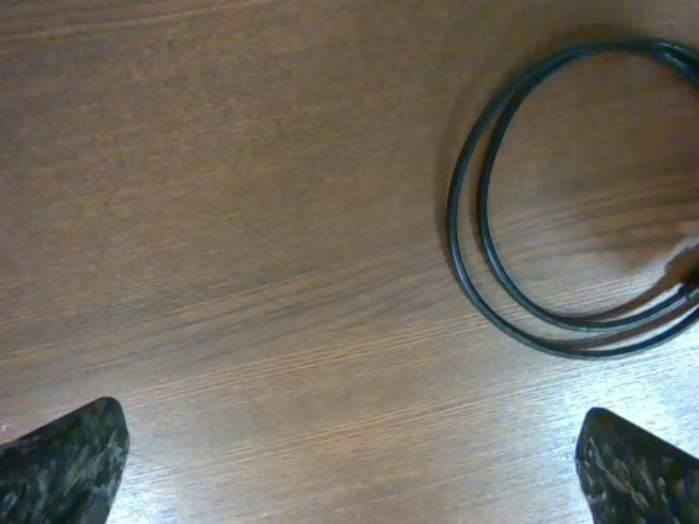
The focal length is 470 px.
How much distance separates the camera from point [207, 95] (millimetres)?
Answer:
About 235 millimetres.
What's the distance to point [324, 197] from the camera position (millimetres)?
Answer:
About 247 millimetres.
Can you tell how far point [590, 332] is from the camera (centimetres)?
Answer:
About 27.1 centimetres.
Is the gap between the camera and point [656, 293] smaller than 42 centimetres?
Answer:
Yes.
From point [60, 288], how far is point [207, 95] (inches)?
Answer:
About 4.9 inches.
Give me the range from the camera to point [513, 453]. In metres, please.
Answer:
About 0.282 metres.
